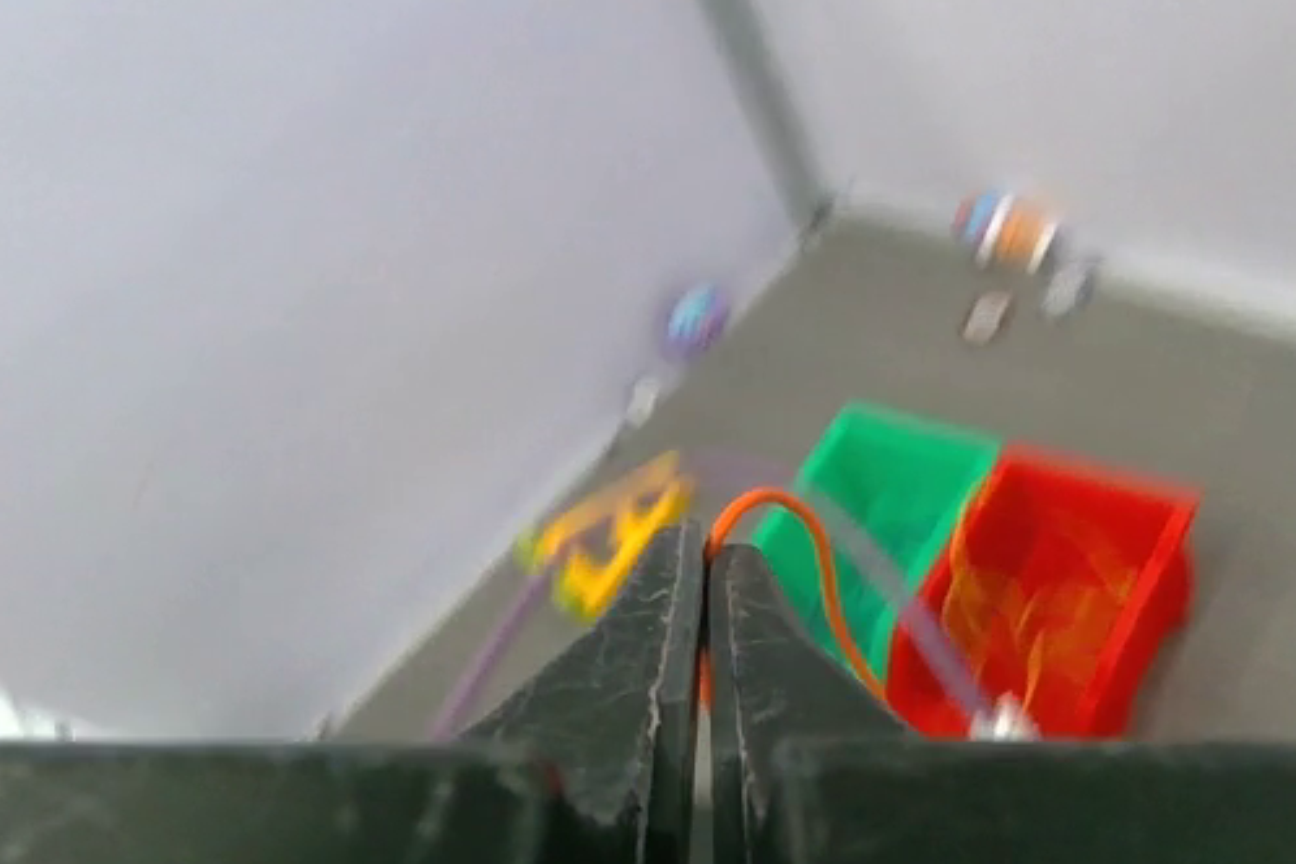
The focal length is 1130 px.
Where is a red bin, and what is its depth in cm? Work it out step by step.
Location: (1055, 586)
Opposite edges: (1003, 694), (1121, 473)
Size in the image = √((1121 − 1003)² + (694 − 473)²) = 251 px
Physical size ≈ 14.8 cm
Depth = focal length × physical size / size in the image = 1130 × 14.8 / 251 = 66.6 cm
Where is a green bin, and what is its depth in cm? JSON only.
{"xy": [893, 467], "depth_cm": 75.2}
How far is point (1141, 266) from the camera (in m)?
0.86
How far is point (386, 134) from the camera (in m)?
0.81
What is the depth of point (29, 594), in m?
0.75
